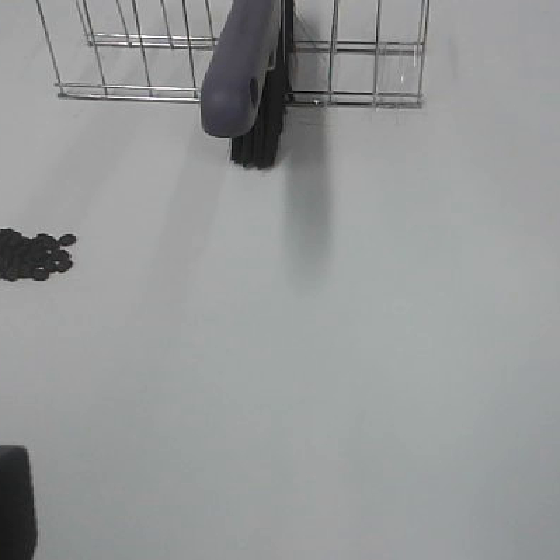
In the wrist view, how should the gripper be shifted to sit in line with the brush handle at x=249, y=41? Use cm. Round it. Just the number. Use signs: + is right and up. [-3, +7]
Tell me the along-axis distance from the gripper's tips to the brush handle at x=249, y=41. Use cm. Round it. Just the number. 31
